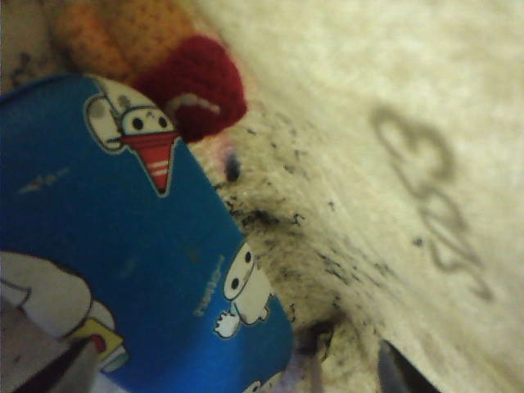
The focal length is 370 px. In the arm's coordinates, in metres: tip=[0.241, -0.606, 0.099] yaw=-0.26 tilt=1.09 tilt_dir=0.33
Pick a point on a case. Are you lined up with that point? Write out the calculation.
Case: at (123, 261)
Where the gripper would land if it went straight down: (169, 328)
Gap right in the picture ≈ -0.015 m
Gap up in the picture ≈ 0.021 m
Picture right, in the arm's axes = (cos(yaw), sin(yaw)) = (cos(-0.26), sin(-0.26)) = (0.966, -0.257)
Picture up, in the arm's axes = (-sin(yaw), cos(yaw)) = (0.257, 0.966)
Move = gap right * picture right + gap up * picture up = -0.015 * (0.966, -0.257) + 0.021 * (0.257, 0.966) = (-0.009, 0.024) m
New position = tip + move = (0.241, -0.606) + (-0.009, 0.024) = (0.232, -0.582) m
Distance to move = sqrt((-0.009)^2 + 0.024^2) = 0.026 m
Lined up (within 0.02 m)? 0.026 >= 0.02, so no
